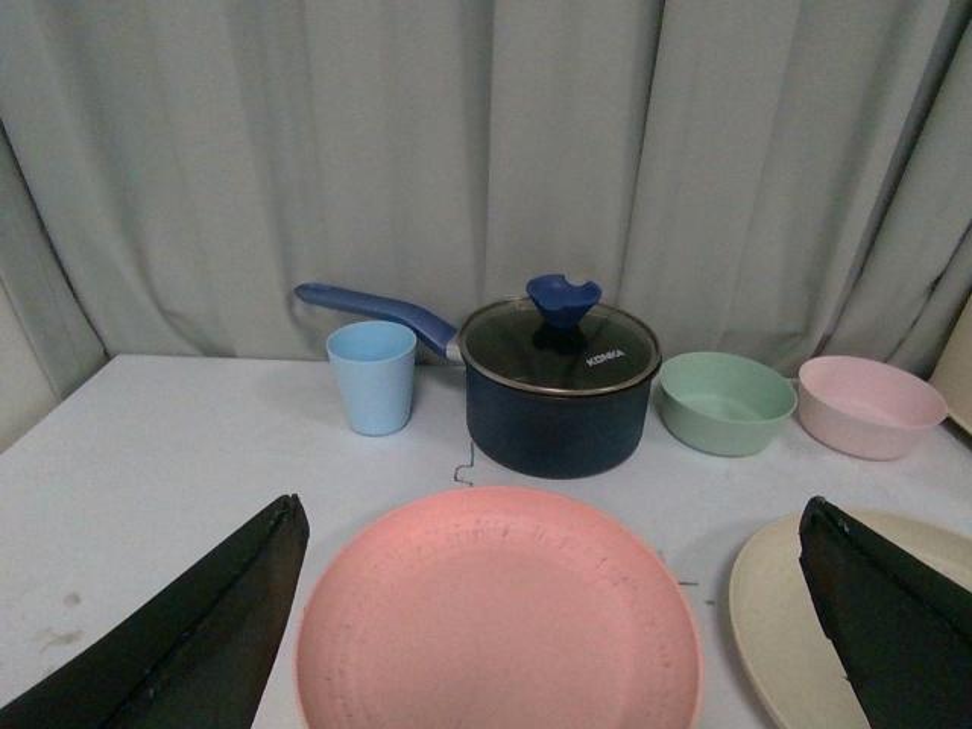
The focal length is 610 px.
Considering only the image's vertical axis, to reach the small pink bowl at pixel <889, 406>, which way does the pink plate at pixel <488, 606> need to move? Up
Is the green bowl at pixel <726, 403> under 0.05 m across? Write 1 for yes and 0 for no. 0
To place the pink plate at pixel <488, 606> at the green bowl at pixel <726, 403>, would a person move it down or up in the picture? Up
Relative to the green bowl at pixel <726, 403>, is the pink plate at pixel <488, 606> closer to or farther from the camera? Closer
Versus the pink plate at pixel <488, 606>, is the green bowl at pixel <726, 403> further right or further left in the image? Right
